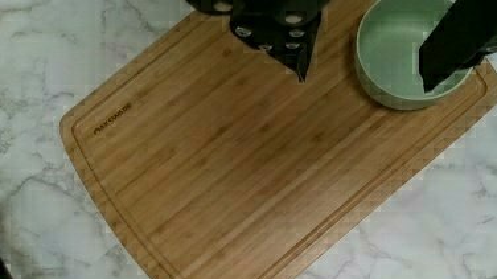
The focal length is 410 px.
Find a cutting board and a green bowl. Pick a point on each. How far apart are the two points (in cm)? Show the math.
Cutting board: at (265, 172), depth ≈ 42.5 cm
Green bowl: at (395, 60), depth ≈ 43.4 cm
Offset across the image ≈ 18.3 cm
Depth offset = 43.4 - 42.5 = 0.9 cm
Distance = sqrt(offset across the image^2 + depth offset^2) = sqrt(18.3^2 + 0.9^2) = 18.3 cm
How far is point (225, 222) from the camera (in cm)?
41.8
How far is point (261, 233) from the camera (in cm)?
41.5
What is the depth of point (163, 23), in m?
0.470
